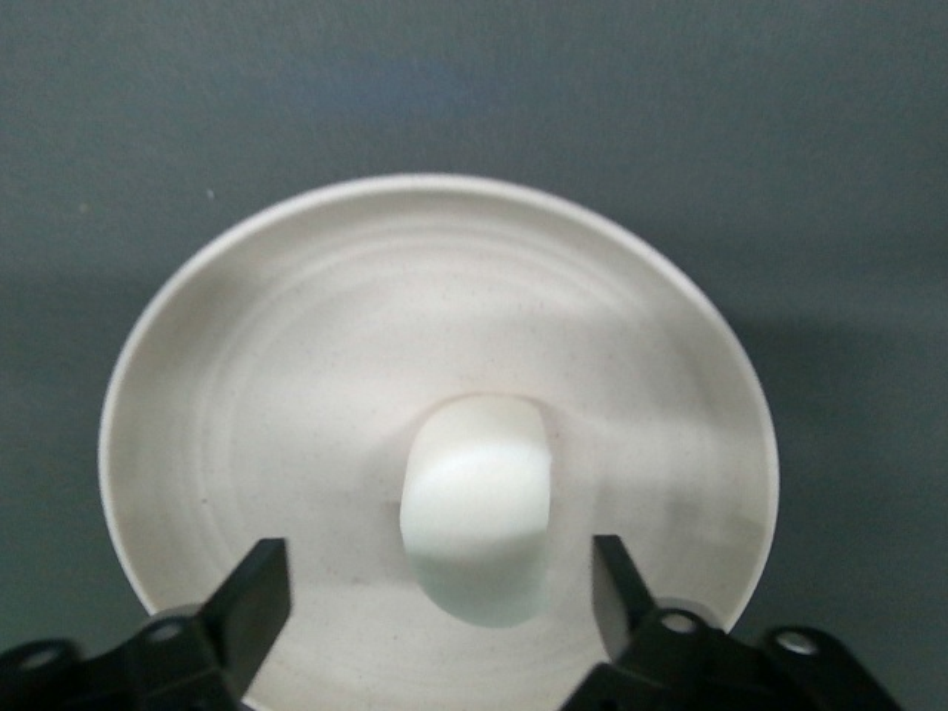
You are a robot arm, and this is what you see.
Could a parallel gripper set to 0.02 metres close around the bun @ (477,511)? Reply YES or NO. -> NO
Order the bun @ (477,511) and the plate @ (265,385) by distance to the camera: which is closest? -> the bun
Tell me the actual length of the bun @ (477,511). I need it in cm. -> 6.6 centimetres
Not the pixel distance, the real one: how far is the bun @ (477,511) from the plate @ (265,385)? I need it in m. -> 0.079 metres
